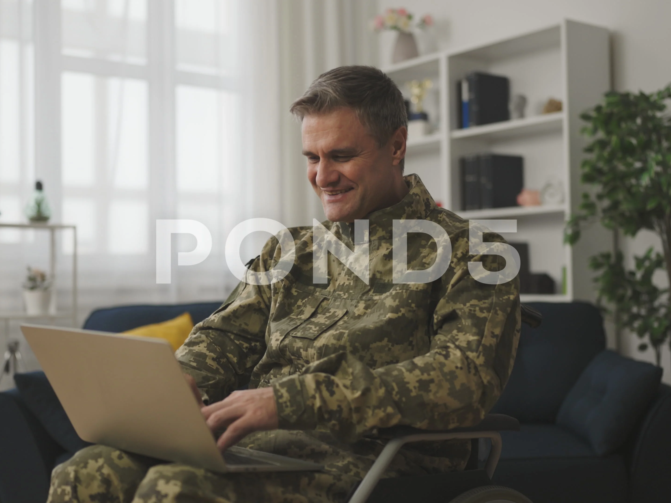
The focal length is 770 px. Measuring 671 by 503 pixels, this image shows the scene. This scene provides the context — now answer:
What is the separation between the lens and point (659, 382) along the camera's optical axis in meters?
2.20

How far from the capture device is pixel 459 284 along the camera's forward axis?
4.30ft

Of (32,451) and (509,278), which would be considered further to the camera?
(32,451)

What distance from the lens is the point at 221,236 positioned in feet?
12.6

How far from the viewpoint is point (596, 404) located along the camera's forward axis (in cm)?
233

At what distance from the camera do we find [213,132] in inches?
152

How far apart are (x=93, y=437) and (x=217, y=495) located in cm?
28

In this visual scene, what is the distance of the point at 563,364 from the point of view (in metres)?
2.66

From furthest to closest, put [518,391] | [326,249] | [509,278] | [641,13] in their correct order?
[641,13] → [518,391] → [326,249] → [509,278]

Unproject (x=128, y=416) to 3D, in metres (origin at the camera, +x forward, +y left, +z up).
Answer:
(1.14, 0.31, -0.25)

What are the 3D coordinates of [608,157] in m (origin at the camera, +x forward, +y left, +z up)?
(2.75, -0.98, 0.34)

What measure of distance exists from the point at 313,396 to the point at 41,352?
17.9 inches

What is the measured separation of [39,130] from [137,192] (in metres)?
0.51

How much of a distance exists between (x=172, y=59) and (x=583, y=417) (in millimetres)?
2512

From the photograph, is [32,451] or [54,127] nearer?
[32,451]

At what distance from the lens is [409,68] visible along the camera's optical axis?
3.94 meters

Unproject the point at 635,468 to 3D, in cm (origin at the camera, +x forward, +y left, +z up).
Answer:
(215, -84, -61)

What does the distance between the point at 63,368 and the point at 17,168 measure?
92.9 inches

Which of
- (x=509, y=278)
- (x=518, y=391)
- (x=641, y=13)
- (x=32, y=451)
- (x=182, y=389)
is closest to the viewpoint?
(x=182, y=389)

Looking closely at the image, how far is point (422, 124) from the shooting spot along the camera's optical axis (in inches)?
151

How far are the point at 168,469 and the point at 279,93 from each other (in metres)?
3.14

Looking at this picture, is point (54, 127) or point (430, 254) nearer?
point (430, 254)

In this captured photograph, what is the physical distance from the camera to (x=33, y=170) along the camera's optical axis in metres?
3.36
